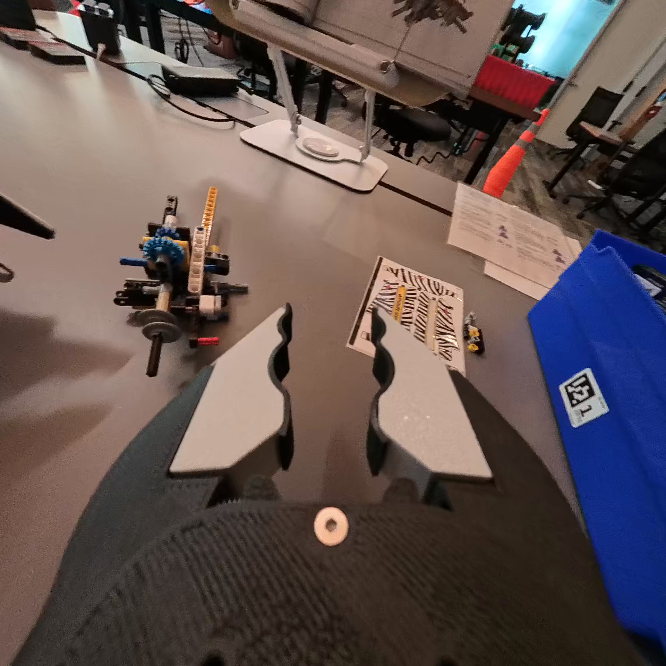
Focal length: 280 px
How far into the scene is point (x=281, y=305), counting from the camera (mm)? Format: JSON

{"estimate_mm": 242}

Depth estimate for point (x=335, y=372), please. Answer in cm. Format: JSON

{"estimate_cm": 21.3}

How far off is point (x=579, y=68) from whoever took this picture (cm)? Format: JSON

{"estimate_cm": 492.0}

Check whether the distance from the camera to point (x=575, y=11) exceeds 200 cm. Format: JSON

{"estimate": true}

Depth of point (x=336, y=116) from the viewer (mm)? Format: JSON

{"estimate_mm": 3225}

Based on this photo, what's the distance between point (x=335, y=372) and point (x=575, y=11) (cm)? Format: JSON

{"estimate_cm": 781.9}

